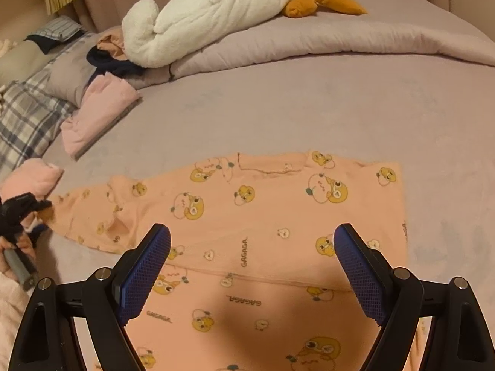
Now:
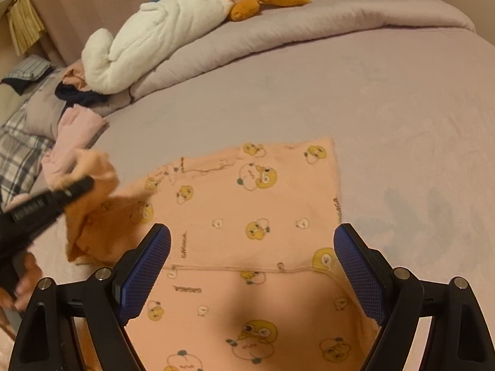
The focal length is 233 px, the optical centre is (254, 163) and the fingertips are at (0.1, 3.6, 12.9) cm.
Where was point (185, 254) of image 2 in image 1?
[246, 263]
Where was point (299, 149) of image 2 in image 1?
[371, 168]
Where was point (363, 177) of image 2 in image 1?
[426, 207]
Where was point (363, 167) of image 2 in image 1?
[425, 196]
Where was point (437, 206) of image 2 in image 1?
[480, 242]
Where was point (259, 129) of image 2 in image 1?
[322, 138]
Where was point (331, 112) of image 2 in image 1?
[396, 135]
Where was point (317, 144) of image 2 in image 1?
[388, 167]
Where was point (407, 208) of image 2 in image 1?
[458, 241]
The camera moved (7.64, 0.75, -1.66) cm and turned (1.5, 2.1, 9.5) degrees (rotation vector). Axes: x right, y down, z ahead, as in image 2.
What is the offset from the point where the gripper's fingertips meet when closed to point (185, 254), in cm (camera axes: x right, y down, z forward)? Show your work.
In image 1: (246, 263)
Lens distortion: too large to triangulate
Estimated depth ≈ 23.9 cm
Right of the camera ≈ -7.7 cm
Down from the camera ≈ 10.2 cm
From the fingertips = (right, down, depth) - fingertips = (-7.7, 10.2, 23.9) - (0.1, 3.6, 12.9) = (-7.8, 6.6, 11.0) cm
Is that point where the fingertips would close? no
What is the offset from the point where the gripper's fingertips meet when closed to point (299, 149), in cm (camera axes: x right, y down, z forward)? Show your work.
In image 1: (371, 168)
Lens distortion: too large to triangulate
Estimated depth ≈ 28.4 cm
Right of the camera = (x - centre x) · depth / focal length = (299 - 254) · 28.4 / 233 = 5.5 cm
Down from the camera = (y - centre y) · depth / focal length = (149 - 163) · 28.4 / 233 = -1.7 cm
From the fingertips = (right, down, depth) - fingertips = (5.5, -1.7, 28.4) - (0.1, 3.6, 12.9) = (5.4, -5.3, 15.5) cm
Is that point where the fingertips would close? no
